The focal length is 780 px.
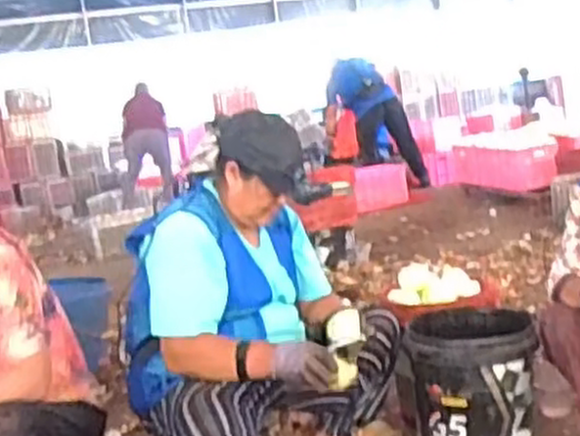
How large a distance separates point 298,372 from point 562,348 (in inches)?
22.42

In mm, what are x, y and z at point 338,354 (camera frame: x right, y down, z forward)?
(101, 272, 1556)

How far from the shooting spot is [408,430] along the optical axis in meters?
2.04

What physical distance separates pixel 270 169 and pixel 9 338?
602mm

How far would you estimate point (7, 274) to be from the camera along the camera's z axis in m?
1.54

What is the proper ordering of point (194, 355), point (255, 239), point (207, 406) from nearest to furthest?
point (207, 406) → point (194, 355) → point (255, 239)

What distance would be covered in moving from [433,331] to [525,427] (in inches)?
13.11

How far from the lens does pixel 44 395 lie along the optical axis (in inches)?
61.32

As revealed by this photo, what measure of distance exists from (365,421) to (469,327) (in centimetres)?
34.6

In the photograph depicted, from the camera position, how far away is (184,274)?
1.72 meters

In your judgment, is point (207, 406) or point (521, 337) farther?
point (521, 337)

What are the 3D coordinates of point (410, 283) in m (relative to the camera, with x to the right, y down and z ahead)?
(0.335, 0.181, 2.122)

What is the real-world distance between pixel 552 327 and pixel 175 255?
2.713ft

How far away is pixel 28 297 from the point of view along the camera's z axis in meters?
1.58

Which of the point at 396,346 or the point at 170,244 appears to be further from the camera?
the point at 396,346

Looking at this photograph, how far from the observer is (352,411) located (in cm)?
188.3

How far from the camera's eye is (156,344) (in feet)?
5.65

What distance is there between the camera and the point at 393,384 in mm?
2219

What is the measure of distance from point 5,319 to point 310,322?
681 millimetres

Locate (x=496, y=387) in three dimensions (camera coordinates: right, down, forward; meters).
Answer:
(0.449, 0.367, 1.653)

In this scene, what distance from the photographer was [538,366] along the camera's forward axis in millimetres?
2124

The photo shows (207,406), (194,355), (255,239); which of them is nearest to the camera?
(207,406)

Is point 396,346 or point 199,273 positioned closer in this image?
point 199,273
